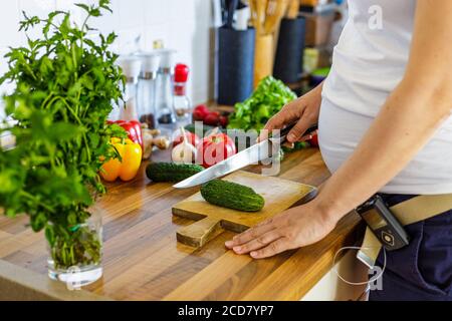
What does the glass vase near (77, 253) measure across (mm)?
approx. 89 millimeters
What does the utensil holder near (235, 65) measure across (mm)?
approx. 93 millimeters
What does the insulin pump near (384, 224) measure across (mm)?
approx. 47 millimeters
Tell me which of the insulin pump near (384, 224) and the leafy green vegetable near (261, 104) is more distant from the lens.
the leafy green vegetable
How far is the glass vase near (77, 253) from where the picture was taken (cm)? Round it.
approx. 156 centimeters
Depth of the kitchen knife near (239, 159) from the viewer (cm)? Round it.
approx. 185 centimeters
